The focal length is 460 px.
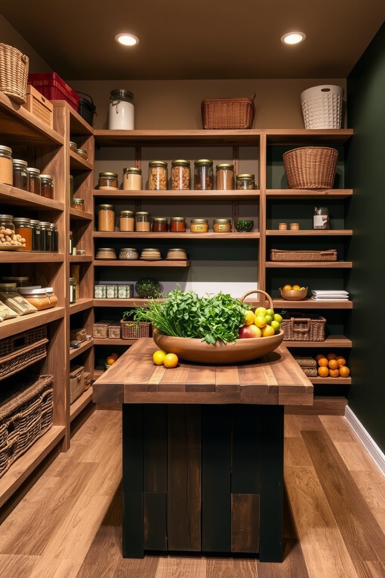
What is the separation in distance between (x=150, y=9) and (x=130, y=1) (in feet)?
0.44

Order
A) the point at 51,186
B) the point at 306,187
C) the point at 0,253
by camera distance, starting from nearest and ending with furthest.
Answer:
the point at 0,253 < the point at 51,186 < the point at 306,187

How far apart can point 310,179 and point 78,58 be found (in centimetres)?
198

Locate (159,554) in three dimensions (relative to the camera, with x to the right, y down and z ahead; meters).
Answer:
(-0.14, 1.12, 1.94)

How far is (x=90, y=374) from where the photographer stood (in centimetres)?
371

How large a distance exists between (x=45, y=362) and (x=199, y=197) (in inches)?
68.4

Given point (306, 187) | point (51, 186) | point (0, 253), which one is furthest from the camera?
point (306, 187)

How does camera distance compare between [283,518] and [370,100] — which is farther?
[370,100]

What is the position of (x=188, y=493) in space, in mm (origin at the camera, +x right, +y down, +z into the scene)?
(-15, 832, 1868)

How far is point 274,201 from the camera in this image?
3902mm

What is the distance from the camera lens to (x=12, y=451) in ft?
7.81

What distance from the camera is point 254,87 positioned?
3850mm

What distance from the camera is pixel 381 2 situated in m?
2.69

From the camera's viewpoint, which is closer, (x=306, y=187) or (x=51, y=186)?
(x=51, y=186)

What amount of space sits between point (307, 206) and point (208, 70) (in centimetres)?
136

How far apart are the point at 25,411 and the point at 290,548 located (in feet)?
4.90

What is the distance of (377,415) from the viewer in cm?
291

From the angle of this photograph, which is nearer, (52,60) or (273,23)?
(273,23)

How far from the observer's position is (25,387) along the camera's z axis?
8.71 feet

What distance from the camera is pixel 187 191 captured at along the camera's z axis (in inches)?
141

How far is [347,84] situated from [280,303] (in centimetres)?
190

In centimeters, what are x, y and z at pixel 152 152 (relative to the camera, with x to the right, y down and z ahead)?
(-34, -118, 395)

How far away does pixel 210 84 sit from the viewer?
3.87 meters
